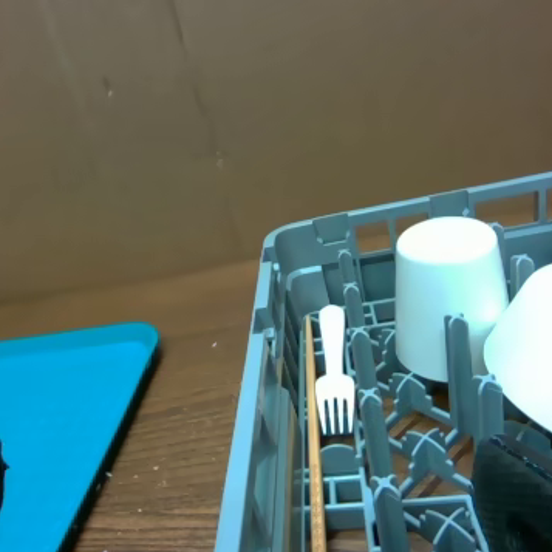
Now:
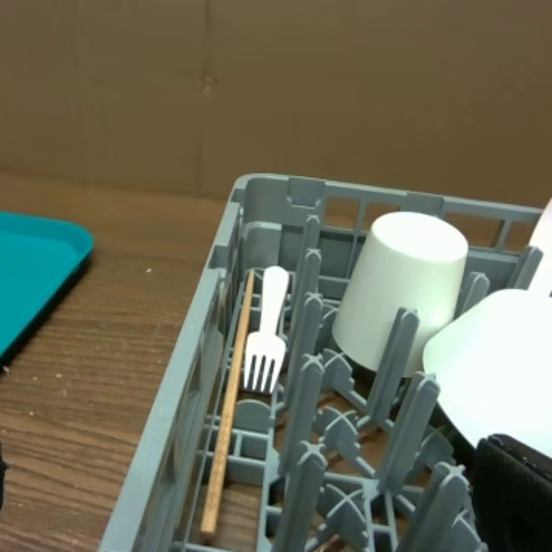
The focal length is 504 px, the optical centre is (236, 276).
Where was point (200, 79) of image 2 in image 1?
[210, 157]
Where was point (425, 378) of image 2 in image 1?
[484, 380]
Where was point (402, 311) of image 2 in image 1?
[448, 318]
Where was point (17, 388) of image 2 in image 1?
[123, 490]
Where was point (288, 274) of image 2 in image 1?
[342, 309]
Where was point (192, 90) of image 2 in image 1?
[206, 169]
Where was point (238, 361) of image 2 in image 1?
[313, 409]
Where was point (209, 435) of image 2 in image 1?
[302, 489]
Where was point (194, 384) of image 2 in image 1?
[265, 445]
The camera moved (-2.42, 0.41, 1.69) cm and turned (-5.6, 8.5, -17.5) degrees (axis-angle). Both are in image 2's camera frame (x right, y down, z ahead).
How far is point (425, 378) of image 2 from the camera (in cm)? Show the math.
In image 1: (484, 380)
Lens distortion: small
Corrected for the turn = (484, 380) rotated by (5.6, -8.5, 17.5) degrees = (362, 379)
Shift in x = 362 - 425 = -63 px
Pixels from centre = 362 - 236 = 126 px
Depth = (focal length × move right - pixels from centre × move ahead) / shift = (504 × (-2.42) - 126 × 1.69) / (-63) = (-1219.68 - 212.94) / (-63) = -1432.62 / (-63) = 22.7 cm
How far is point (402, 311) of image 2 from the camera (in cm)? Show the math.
In image 1: (448, 318)
Lens distortion: small
Corrected for the turn = (448, 318) rotated by (5.6, -8.5, 17.5) degrees = (351, 316)
Shift in x = 351 - 402 = -51 px
Pixels from centre = 351 - 236 = 115 px
Depth = (focal length × move right - pixels from centre × move ahead) / shift = (504 × (-2.42) - 115 × 1.69) / (-51) = (-1219.68 - 194.35) / (-51) = -1414.03 / (-51) = 27.7 cm
